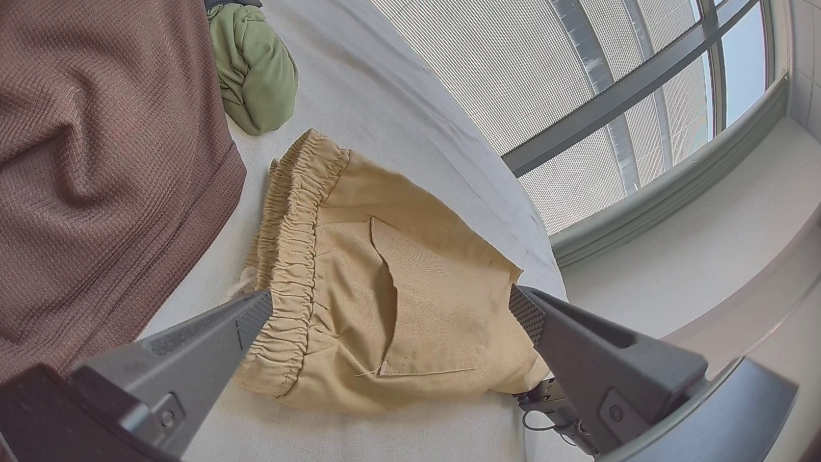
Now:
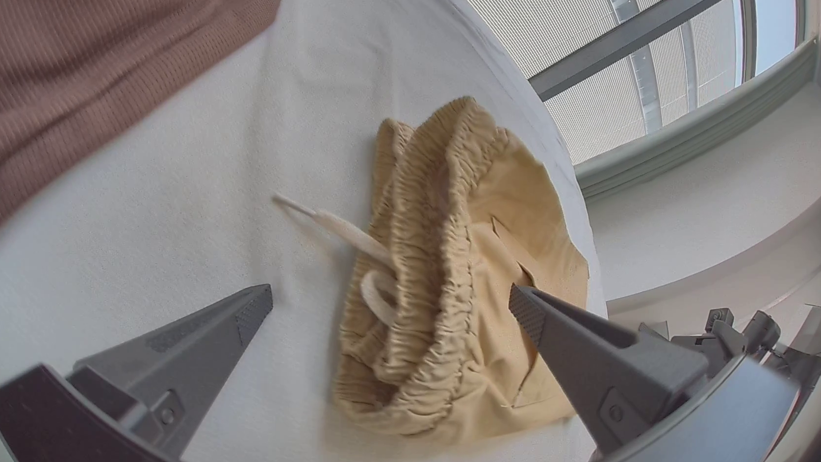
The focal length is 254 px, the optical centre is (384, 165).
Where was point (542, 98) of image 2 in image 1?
[516, 174]
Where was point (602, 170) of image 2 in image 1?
[581, 237]
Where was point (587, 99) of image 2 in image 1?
[563, 170]
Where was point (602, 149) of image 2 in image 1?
[579, 215]
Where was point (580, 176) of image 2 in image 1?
[559, 244]
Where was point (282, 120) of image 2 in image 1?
hidden
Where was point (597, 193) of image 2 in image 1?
[577, 260]
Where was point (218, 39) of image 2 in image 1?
[187, 247]
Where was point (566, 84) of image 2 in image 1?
[541, 158]
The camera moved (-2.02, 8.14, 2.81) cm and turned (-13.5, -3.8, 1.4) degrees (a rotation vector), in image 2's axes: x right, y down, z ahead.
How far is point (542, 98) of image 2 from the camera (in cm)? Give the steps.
Match in image 1: (516, 174)
Lens distortion: too large to triangulate
Depth ≈ 124.2 cm
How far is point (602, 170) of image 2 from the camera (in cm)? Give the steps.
Match in image 1: (581, 237)
Lens distortion: too large to triangulate
Depth ≈ 140.3 cm
